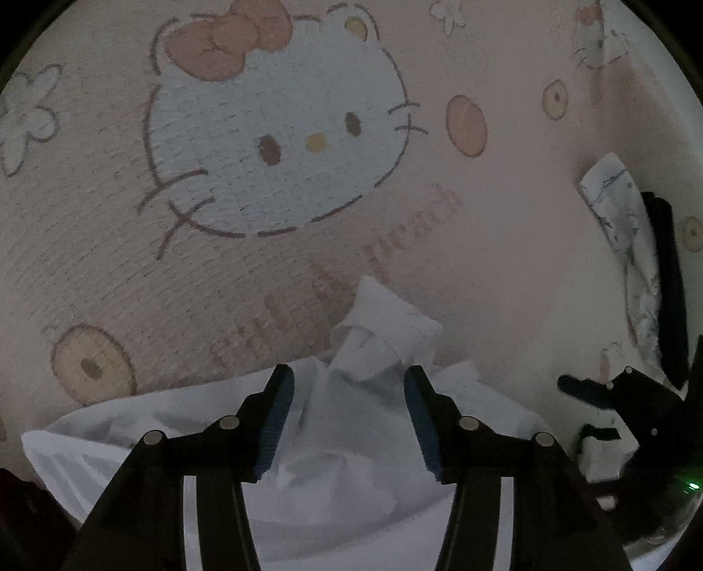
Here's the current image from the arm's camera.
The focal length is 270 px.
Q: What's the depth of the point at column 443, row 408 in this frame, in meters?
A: 0.084 m
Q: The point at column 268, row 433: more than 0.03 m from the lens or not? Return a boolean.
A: True
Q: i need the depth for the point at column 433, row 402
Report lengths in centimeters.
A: 8.8 cm
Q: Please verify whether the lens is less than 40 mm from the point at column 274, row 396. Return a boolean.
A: False
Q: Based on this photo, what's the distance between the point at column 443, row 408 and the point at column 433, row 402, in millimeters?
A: 5 mm
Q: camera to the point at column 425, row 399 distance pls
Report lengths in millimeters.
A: 90 mm
